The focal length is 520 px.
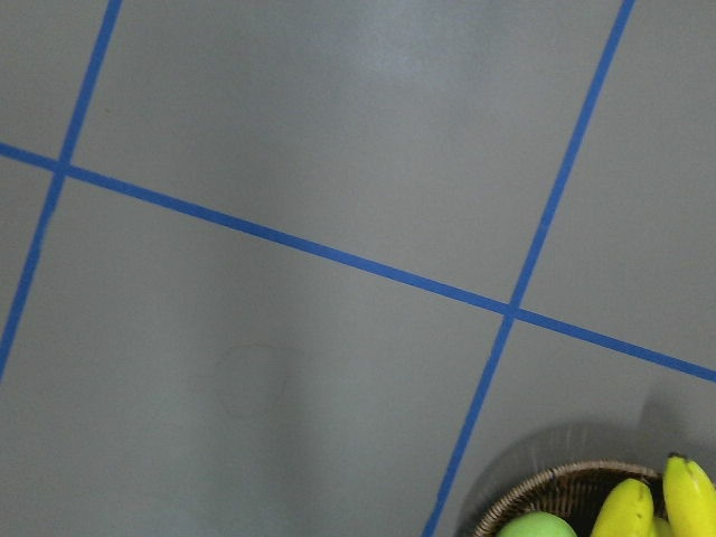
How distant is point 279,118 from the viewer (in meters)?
0.43

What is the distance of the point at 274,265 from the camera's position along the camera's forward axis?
1.447 ft

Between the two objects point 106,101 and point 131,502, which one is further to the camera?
point 131,502

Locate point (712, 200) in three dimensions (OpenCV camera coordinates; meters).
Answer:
(0.314, -0.058, 0.456)

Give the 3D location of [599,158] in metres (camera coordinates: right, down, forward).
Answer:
(0.209, -0.094, 0.447)

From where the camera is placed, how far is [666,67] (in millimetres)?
443

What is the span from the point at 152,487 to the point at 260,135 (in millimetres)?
319

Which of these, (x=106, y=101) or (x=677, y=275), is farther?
(x=677, y=275)

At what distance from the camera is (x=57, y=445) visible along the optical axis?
0.44 m

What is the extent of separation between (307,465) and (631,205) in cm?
36.7

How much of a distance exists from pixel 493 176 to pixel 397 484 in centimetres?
28.7

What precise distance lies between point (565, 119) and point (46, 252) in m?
0.45

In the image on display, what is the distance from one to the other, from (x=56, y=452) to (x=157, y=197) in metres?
0.24

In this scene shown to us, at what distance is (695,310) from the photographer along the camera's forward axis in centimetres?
46.5

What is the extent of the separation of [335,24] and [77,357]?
35.4cm

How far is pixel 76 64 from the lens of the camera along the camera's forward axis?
417 millimetres

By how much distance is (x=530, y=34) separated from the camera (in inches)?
17.12

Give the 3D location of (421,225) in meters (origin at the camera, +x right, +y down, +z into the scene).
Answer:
(0.054, -0.036, 0.445)

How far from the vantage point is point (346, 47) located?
42.8 cm

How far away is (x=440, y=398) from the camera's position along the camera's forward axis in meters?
0.46

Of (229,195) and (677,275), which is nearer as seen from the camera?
(229,195)
